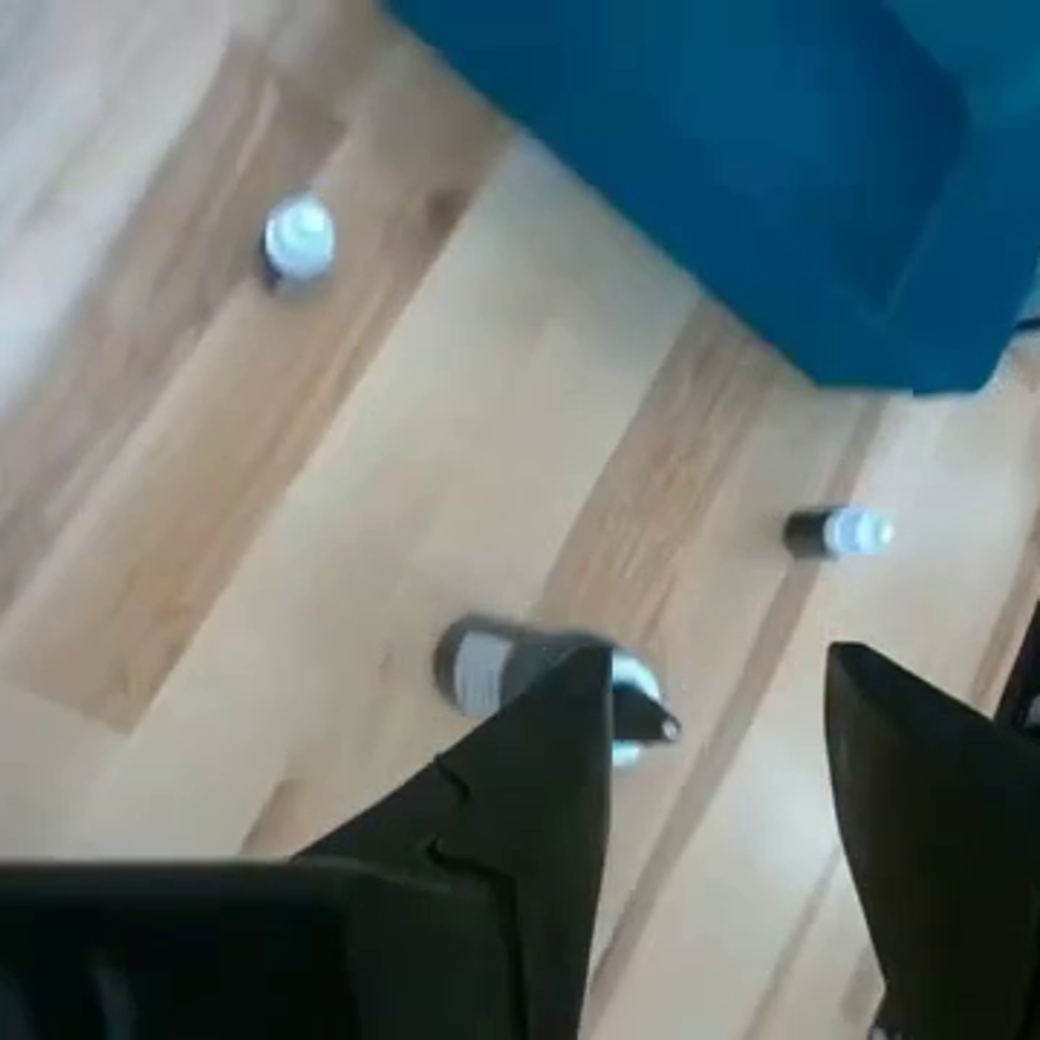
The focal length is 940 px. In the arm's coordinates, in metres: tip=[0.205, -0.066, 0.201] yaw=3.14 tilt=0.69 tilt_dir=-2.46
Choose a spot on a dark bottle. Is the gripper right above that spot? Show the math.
Dark bottle: pixel (498, 665)
Spot straight below the gripper: (309, 629)
Offset right in the picture: about 0.042 m
Offset up in the picture: about -0.010 m
Picture right, in the arm's axes = (cos(yaw), sin(yaw)) = (cos(3.14), sin(3.14)) = (-1.000, 0.002)
Picture up, in the arm's axes = (-sin(yaw), cos(yaw)) = (-0.002, -1.000)
Move = offset right * picture right + offset up * picture up = 0.042 * (-1.000, 0.002) + (-0.010) * (-0.002, -1.000) = (-0.042, 0.010) m
Goal = tip + move = (0.205, -0.066) + (-0.042, 0.010) = (0.163, -0.056) m
Length of the move = sqrt((-0.042)^2 + 0.010^2) = 0.043 m
Lined up (within 0.02 m)? 0.043 >= 0.02, so no
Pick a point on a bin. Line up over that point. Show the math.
Bin: pixel (781, 145)
Spot straight below the gripper: (309, 629)
Offset right in the picture: about 0.177 m
Offset up in the picture: about 0.190 m
Picture right, in the arm's axes = (cos(yaw), sin(yaw)) = (cos(3.14), sin(3.14)) = (-1.000, 0.002)
Picture up, in the arm's axes = (-sin(yaw), cos(yaw)) = (-0.002, -1.000)
Move = offset right * picture right + offset up * picture up = 0.177 * (-1.000, 0.002) + 0.190 * (-0.002, -1.000) = (-0.177, -0.190) m
Goal = tip + move = (0.205, -0.066) + (-0.177, -0.190) = (0.028, -0.256) m
Length of the move = sqrt((-0.177)^2 + (-0.190)^2) = 0.260 m
Lined up already (within 0.02 m)? 0.260 >= 0.02, so no
